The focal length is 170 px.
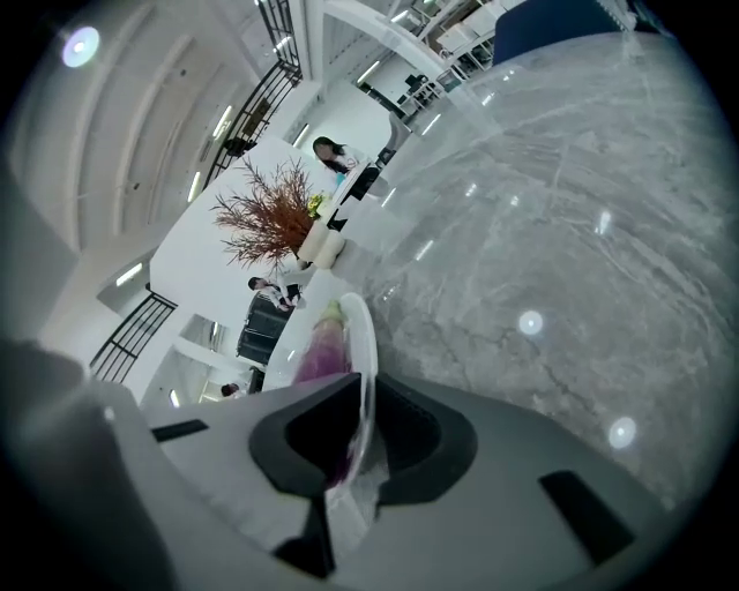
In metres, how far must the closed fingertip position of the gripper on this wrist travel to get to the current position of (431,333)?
0.076

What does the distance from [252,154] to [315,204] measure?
277.2 cm

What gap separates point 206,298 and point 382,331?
19.633 feet

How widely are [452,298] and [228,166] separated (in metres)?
7.697

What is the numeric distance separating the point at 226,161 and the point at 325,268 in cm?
738.5

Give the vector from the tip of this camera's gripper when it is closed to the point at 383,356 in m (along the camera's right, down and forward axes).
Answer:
(0.024, 0.011, 0.067)

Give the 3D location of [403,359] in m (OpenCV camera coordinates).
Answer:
(0.034, 0.061, 0.156)

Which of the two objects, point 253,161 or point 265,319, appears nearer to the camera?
point 253,161

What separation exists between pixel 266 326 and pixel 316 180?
3582mm

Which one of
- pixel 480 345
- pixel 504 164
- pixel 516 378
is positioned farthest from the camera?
pixel 504 164

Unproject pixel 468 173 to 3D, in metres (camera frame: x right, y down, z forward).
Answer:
(0.128, -0.154, 0.179)

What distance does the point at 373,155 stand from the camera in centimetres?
538.9

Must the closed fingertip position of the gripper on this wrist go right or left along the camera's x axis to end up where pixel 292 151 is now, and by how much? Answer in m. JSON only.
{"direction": "left", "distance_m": 1.503}

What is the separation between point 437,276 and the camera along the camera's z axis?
0.165 meters

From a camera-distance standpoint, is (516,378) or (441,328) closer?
(516,378)

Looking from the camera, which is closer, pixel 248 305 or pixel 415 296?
pixel 415 296

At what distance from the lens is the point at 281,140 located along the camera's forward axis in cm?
265.8

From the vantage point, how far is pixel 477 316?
4.53 inches

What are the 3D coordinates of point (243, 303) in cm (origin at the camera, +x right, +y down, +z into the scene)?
(-339.9, 24.4, 419.8)

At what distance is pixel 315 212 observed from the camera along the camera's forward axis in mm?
1859

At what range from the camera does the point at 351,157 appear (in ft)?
6.837

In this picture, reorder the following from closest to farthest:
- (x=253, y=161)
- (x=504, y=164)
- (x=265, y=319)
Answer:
(x=504, y=164) → (x=253, y=161) → (x=265, y=319)

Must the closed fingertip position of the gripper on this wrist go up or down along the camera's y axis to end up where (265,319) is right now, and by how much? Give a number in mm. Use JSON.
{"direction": "down", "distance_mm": 562}

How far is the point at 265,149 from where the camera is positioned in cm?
266.7

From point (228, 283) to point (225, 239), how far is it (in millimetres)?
1177

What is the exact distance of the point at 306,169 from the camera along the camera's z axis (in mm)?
2993

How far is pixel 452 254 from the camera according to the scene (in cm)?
15.9
